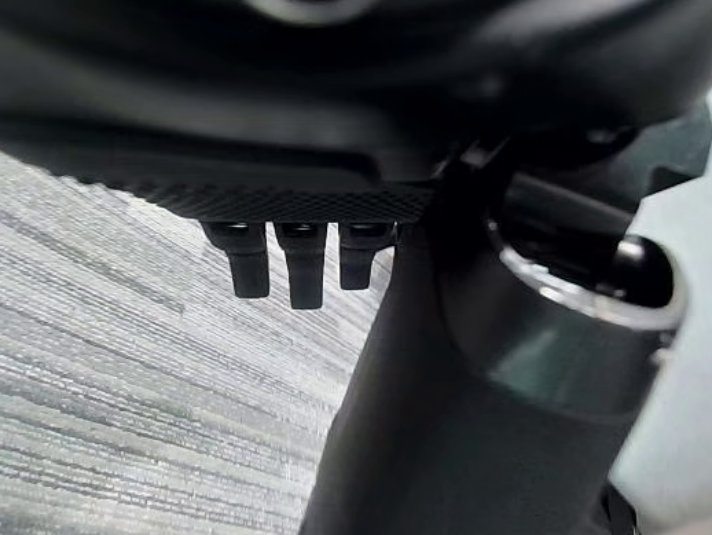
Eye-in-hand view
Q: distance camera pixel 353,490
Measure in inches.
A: Its depth is about 2.9 in.
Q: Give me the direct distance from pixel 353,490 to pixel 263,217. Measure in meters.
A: Close to 0.057 m.
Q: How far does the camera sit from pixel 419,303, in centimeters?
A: Somewhere near 6.2 cm.
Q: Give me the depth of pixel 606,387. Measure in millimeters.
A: 52 mm, roughly.
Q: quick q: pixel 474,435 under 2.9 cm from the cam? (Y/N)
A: N
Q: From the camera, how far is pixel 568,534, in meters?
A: The depth is 0.063 m.
